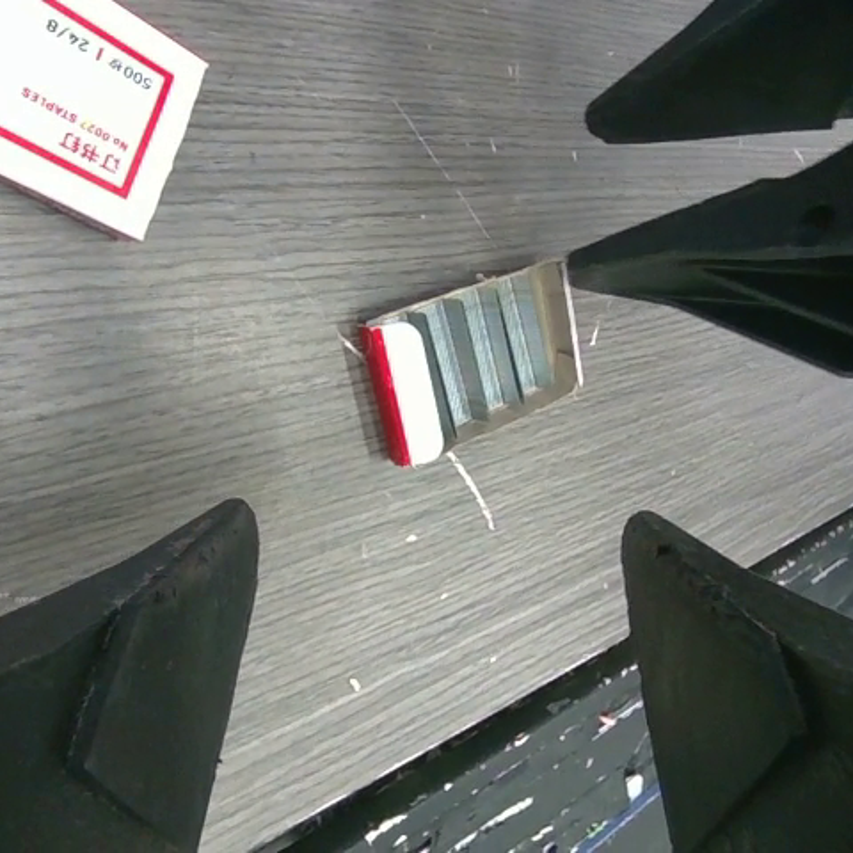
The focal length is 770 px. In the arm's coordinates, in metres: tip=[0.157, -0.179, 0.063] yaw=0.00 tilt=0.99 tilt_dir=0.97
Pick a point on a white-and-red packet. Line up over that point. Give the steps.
White-and-red packet: at (47, 87)
Where the gripper would land: (294, 484)
Offset right in the image ≈ -0.056 m
Offset up in the image ≈ 0.080 m
Image right, in the arm's axes = (cos(yaw), sin(yaw)) = (cos(0.00), sin(0.00)) = (1.000, 0.000)
Image up, in the arm's axes = (-sin(yaw), cos(yaw)) = (0.000, 1.000)
Move = offset right · image right + offset up · image up = -0.056 · (1.000, 0.000) + 0.080 · (0.000, 1.000) = (-0.056, 0.080) m
Target = tip + move = (0.157, -0.179) + (-0.056, 0.080) = (0.101, -0.099) m
Length of the move = √((-0.056)² + 0.080²) = 0.098 m
Lined up already (within 0.02 m)? 0.098 ≥ 0.02, so no
